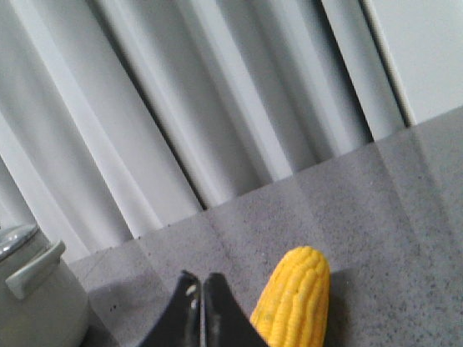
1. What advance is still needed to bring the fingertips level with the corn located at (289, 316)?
11.9 centimetres.
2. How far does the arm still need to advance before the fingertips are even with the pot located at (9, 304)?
22.0 centimetres.
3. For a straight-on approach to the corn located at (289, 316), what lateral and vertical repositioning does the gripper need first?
5.9 centimetres to the right / 9.7 centimetres down.
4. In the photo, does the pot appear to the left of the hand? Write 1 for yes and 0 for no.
1
